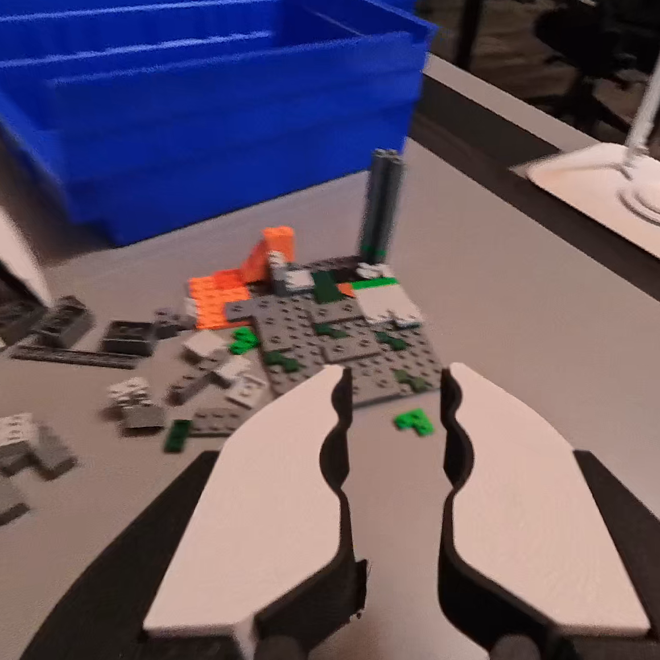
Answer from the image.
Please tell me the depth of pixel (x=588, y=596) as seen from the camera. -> The depth is 5.6 cm.
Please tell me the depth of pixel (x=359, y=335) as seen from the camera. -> The depth is 27.6 cm.
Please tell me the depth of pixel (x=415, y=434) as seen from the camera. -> The depth is 23.0 cm.
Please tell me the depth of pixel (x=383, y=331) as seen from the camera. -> The depth is 28.3 cm.
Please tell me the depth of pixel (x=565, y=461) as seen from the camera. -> The depth is 8.2 cm.
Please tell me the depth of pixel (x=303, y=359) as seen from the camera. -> The depth is 26.4 cm.
